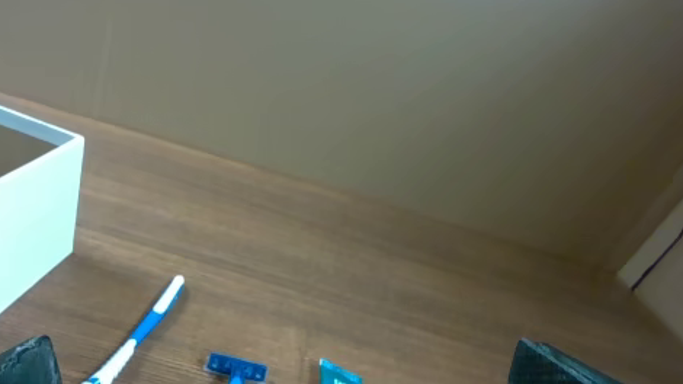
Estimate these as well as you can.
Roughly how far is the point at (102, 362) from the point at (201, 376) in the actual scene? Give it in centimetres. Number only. 6.3
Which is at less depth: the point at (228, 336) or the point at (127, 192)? point at (228, 336)
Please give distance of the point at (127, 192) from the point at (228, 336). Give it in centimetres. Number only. 20.7
